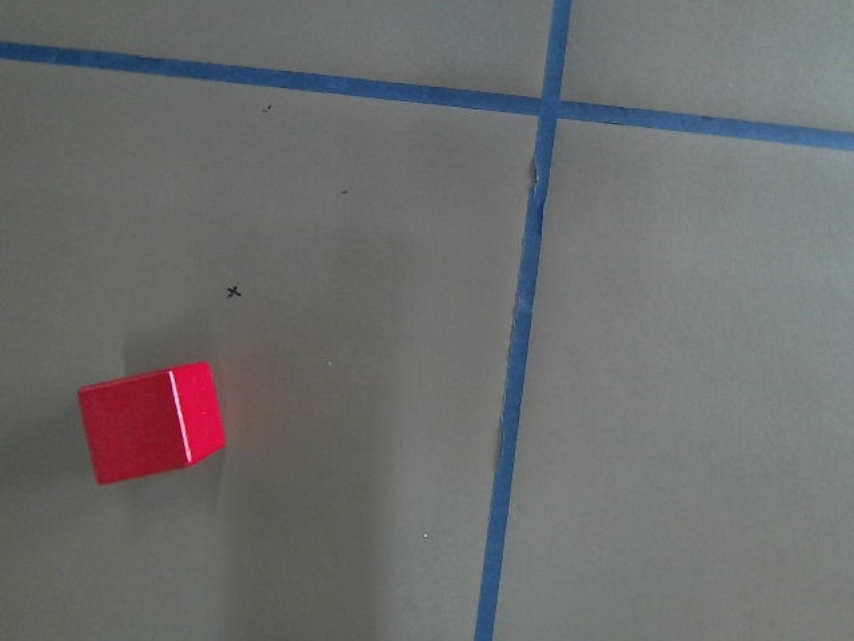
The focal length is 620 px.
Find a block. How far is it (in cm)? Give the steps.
Pixel: (155, 421)
Edges: (142, 373), (163, 470)
Size in pixels = sqrt((163 - 142)^2 + (470 - 373)^2) = 99 px
Physical size ≈ 4.9 cm
Depth = focal length * physical size / size in pixels = 620 * 4.9 / 99 = 30.7 cm
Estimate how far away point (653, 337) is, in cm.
34.7
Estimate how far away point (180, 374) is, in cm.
31.4
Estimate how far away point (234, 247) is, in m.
0.354
